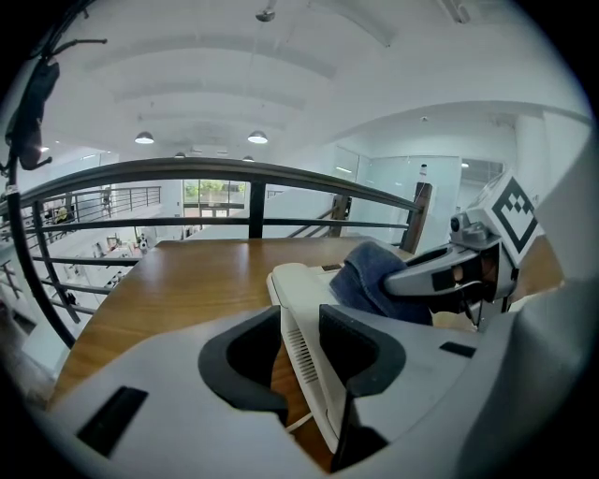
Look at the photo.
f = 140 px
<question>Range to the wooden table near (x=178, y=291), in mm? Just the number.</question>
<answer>218</answer>
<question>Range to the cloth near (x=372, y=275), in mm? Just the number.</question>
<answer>153</answer>
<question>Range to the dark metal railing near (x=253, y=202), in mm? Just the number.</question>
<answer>556</answer>
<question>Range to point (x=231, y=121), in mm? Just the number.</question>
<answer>4063</answer>
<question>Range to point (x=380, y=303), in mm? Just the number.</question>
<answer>141</answer>
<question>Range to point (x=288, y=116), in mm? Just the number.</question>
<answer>4283</answer>
